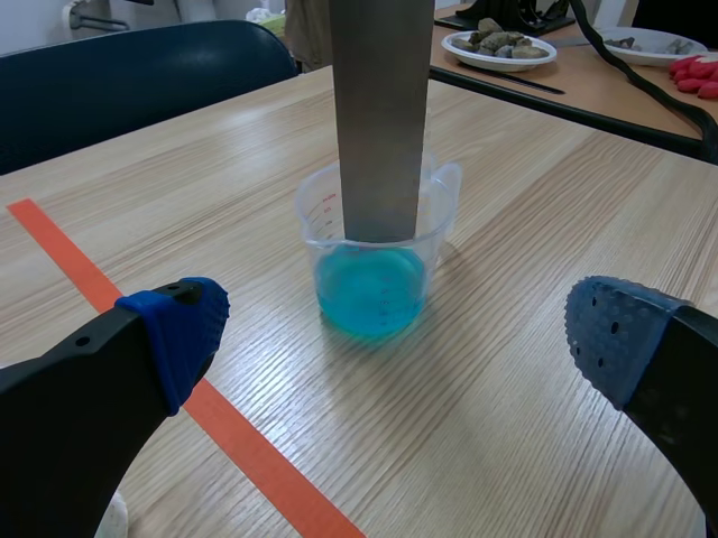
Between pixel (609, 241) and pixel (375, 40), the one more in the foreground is pixel (375, 40).
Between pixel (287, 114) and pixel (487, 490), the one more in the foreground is pixel (487, 490).
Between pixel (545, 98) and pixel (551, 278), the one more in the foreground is pixel (551, 278).
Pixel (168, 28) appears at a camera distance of 579 mm.
